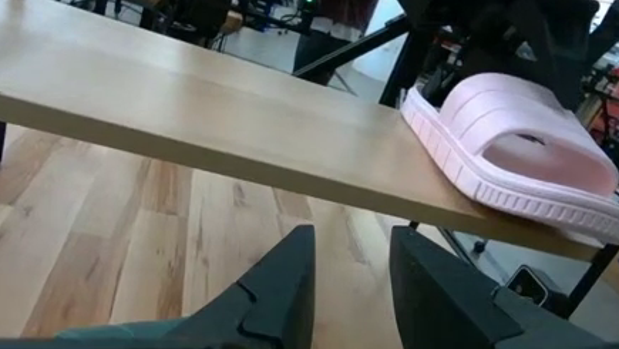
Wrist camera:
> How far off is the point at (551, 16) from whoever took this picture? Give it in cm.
Roughly 32 cm.
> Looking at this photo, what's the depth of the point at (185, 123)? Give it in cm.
Roughly 23 cm.
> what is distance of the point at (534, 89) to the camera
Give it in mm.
Roughly 317 mm.
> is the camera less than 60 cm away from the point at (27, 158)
Yes.
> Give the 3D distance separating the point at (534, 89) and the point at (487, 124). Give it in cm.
Roughly 8 cm.
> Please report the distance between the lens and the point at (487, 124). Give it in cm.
Roughly 27 cm.
